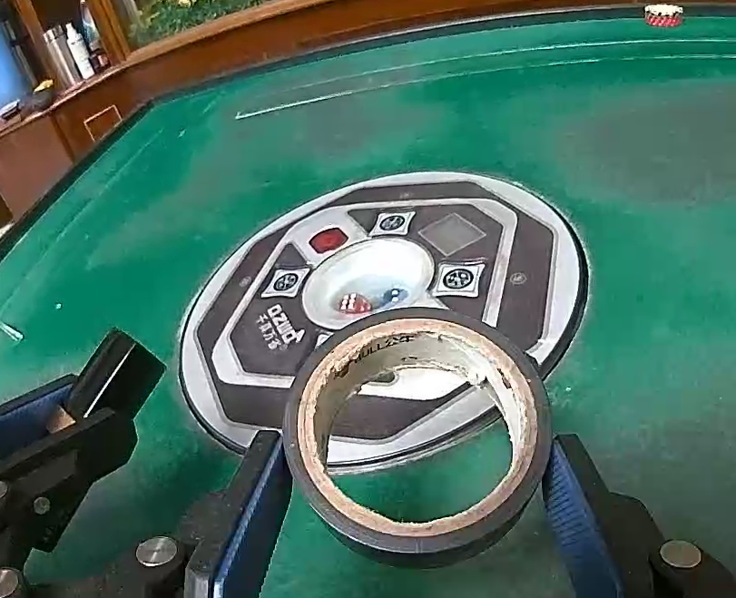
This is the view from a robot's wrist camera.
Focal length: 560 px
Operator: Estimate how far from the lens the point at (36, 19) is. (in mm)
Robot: The camera is 1229 mm from the point at (36, 19).
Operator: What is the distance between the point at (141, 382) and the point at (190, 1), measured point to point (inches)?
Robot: roughly 54 in
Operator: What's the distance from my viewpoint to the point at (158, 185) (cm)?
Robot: The point at (158, 185) sits about 43 cm away.
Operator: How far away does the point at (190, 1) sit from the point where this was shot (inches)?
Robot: Looks like 48 in.
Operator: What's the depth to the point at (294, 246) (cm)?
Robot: It's roughly 29 cm from the lens.
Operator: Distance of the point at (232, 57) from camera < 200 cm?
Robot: yes
